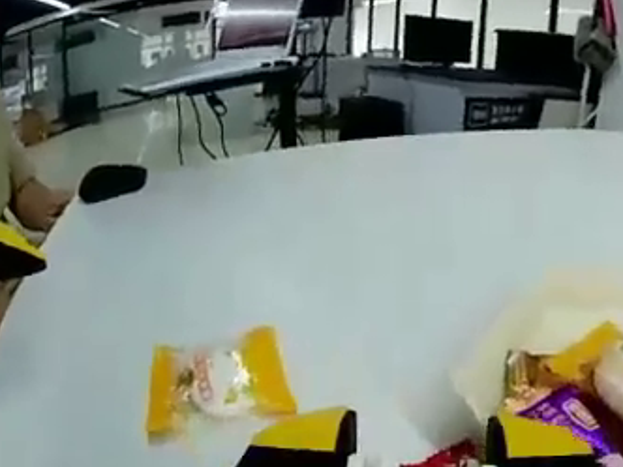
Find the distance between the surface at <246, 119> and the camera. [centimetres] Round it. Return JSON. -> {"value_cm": 458}
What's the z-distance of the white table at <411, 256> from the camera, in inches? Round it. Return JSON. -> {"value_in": 11}
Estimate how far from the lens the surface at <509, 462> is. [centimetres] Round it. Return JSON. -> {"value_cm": 7}
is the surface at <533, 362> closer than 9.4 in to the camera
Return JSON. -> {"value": true}
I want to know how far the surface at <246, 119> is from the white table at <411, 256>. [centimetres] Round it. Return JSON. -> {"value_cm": 459}
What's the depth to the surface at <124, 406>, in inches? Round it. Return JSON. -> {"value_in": 7}
